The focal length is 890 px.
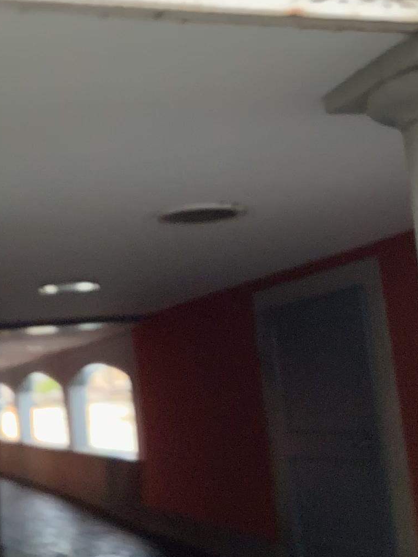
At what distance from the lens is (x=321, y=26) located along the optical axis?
5.81 feet

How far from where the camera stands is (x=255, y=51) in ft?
6.15

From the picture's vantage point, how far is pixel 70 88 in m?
2.00

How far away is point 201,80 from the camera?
2.02 m

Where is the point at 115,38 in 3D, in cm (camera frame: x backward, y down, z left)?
(-174, -48, 19)

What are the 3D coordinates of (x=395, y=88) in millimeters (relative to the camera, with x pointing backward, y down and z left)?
(-1949, -417, -408)

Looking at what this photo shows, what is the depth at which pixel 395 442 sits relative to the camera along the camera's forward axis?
16.0 feet

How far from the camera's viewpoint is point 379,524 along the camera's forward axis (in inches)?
201

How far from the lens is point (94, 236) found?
13.1ft

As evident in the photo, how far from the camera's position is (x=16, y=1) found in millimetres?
1533

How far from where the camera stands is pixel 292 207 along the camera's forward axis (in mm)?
3683

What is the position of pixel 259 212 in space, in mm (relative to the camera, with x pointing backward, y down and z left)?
(-3725, -281, -211)
